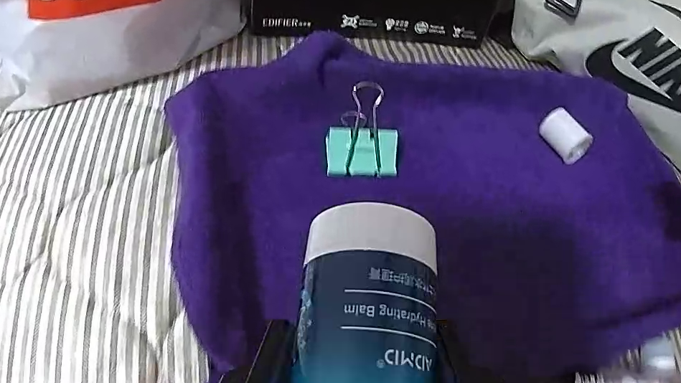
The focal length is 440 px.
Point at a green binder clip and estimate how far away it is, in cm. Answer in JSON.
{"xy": [360, 148], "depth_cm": 25.9}
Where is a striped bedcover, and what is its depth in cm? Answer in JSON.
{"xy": [53, 319], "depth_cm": 18.7}
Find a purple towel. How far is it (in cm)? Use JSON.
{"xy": [564, 265], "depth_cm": 25.4}
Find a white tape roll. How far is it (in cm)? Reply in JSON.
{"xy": [567, 138], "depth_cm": 29.1}
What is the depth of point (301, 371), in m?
0.09
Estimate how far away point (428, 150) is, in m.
0.29
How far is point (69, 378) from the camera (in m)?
0.17
